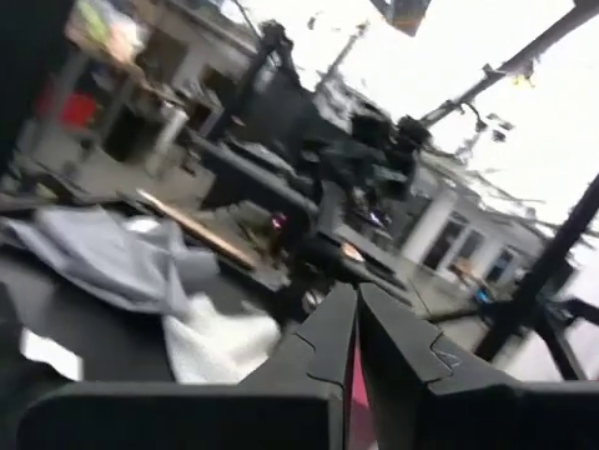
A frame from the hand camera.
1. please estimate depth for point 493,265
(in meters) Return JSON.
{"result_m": 4.641}
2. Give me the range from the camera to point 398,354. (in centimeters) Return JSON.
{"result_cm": 6.8}
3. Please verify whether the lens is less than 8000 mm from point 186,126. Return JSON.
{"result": true}
